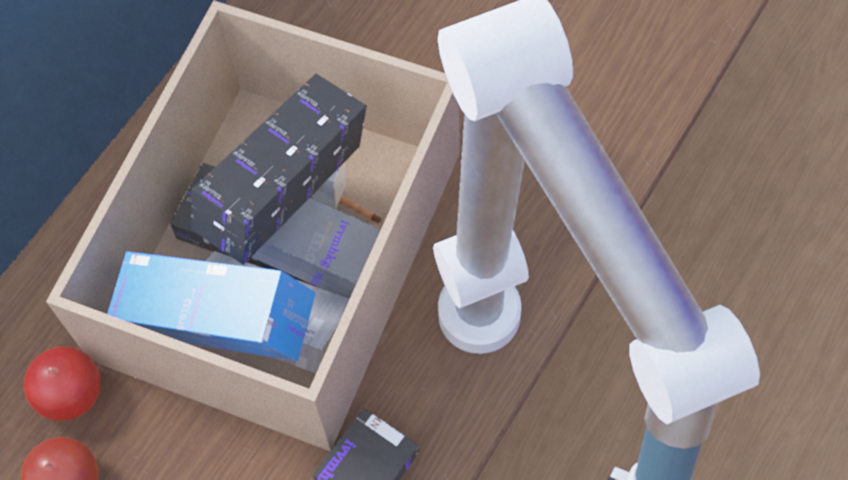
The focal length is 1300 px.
What depth does the camera see the box located at [277, 168] at (m)? Roughly is fine.
1.3 metres
Where along the depth axis is the surface at [350, 430], counting from the camera (m)? Roughly is fine.
1.4 metres
Report the depth value at the surface at [606, 311]. Use m. Roughly is fine.
2.2 metres
